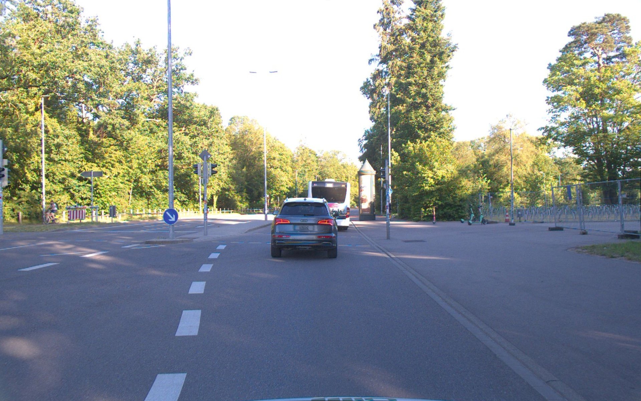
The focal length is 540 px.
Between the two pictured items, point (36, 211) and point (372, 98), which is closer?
point (36, 211)

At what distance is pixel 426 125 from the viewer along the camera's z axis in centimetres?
5850

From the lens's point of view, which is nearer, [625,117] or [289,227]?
[289,227]

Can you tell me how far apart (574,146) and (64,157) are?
56486 mm

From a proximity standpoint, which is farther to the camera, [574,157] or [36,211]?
[574,157]

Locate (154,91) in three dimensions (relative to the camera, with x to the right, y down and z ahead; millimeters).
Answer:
(-21295, -12554, 66838)

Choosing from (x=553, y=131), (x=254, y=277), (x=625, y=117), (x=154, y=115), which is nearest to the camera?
(x=254, y=277)

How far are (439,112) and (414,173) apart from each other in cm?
1806

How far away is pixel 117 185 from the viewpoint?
5536 cm

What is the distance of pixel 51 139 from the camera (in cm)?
4668

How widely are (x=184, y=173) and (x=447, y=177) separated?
46.3 metres

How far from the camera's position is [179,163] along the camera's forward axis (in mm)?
73882

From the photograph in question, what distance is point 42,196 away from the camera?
46032 millimetres

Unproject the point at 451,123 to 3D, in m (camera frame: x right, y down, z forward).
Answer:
(14.90, -8.33, 63.98)

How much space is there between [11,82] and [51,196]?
21699 millimetres

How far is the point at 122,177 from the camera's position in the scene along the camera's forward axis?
61105mm

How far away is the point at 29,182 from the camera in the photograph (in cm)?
4630

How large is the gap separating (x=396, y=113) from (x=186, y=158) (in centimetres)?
2665

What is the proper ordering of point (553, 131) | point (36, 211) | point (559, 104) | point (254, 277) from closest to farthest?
point (254, 277) < point (36, 211) < point (559, 104) < point (553, 131)

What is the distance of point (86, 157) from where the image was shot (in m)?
57.9

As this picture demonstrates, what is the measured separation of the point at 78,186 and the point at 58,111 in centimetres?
782

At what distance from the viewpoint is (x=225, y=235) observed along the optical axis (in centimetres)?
2333

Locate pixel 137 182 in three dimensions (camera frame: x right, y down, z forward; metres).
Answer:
(-22.59, -1.69, 64.60)
